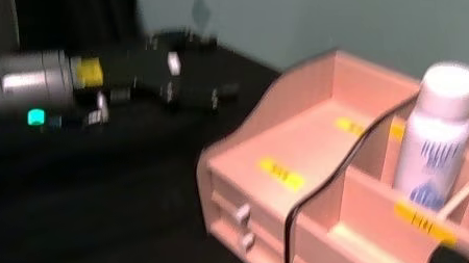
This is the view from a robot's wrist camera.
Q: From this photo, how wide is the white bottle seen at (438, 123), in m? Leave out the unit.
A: 0.040
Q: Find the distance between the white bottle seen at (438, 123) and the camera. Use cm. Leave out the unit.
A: 27.0
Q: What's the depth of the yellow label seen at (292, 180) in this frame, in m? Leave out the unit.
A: 0.351
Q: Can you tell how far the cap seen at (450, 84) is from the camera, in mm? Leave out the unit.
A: 261
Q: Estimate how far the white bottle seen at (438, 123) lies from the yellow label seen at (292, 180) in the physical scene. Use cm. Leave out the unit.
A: 13.1
